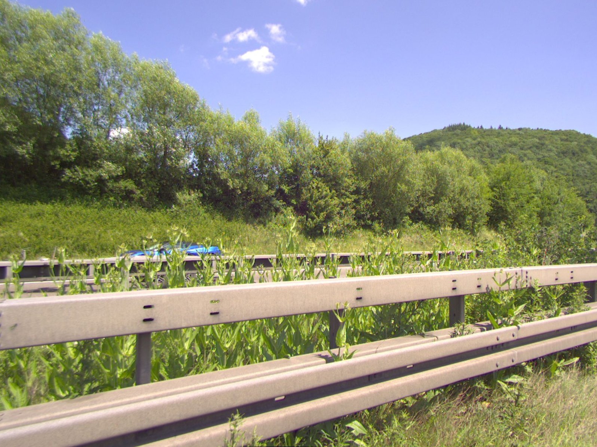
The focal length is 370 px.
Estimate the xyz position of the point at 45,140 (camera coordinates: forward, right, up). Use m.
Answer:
(22.15, -15.64, 4.92)

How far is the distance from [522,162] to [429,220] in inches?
813

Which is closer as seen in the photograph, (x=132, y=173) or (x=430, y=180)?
(x=132, y=173)

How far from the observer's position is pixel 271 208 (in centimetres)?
3006

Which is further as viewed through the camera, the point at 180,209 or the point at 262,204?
the point at 262,204

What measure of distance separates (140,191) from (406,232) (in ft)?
80.6

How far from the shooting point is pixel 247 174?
2873 cm

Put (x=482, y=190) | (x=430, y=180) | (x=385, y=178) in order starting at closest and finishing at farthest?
(x=385, y=178) < (x=430, y=180) < (x=482, y=190)

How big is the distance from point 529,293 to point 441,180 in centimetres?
3897

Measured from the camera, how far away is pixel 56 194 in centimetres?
2153

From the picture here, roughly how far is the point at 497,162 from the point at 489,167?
3.98m

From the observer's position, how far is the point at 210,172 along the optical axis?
27.6m

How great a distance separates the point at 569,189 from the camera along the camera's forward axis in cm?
5670

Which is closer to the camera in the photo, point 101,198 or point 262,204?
point 101,198

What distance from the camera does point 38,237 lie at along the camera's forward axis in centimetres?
1799

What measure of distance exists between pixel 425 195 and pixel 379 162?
398 inches

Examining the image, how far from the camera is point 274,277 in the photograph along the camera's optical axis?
428cm

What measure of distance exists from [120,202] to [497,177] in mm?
44325

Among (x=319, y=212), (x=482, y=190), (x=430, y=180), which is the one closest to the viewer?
(x=319, y=212)

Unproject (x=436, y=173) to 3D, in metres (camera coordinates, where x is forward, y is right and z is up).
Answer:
(41.44, 15.27, 5.36)

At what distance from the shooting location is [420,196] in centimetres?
3866

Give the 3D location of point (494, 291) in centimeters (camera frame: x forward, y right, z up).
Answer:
(362, 189, -63)

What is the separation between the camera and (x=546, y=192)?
4823 cm
